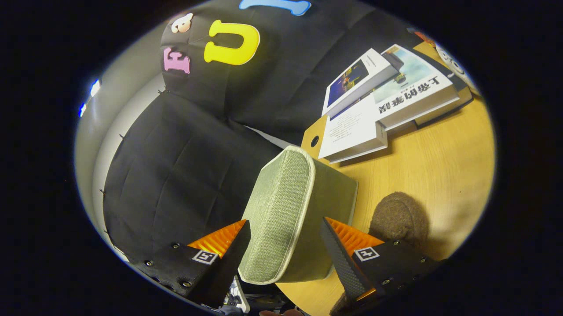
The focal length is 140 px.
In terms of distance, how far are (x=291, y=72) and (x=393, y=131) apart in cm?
51.5

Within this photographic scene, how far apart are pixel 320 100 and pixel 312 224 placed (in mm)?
609

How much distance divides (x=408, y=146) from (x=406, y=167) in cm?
4.6

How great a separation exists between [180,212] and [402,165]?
1.11 meters

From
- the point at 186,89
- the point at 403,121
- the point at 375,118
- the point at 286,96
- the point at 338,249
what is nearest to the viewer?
the point at 338,249

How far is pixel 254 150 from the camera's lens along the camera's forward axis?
3.331 feet

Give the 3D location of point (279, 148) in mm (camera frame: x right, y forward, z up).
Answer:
(-48, 1088, 130)

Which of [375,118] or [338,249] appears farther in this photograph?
[375,118]

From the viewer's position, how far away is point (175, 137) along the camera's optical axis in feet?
2.73

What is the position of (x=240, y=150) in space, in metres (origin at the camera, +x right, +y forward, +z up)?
(-0.324, 0.980, 0.107)

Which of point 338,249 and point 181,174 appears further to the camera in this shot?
point 181,174

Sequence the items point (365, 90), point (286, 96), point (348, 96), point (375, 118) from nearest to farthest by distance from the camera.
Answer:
1. point (375, 118)
2. point (365, 90)
3. point (348, 96)
4. point (286, 96)

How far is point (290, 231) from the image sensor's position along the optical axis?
0.626ft

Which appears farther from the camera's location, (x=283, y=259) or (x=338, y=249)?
(x=283, y=259)

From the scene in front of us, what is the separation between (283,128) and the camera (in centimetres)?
92.5

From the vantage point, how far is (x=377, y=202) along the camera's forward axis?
21.1cm

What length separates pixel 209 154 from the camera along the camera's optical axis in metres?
0.90

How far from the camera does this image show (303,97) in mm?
628

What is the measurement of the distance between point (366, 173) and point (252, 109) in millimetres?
793

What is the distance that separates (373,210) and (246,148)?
0.93 metres

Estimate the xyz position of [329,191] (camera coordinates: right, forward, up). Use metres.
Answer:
(0.079, 0.250, -0.058)

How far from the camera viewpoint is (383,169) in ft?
0.75

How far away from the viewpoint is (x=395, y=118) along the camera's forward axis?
0.550ft
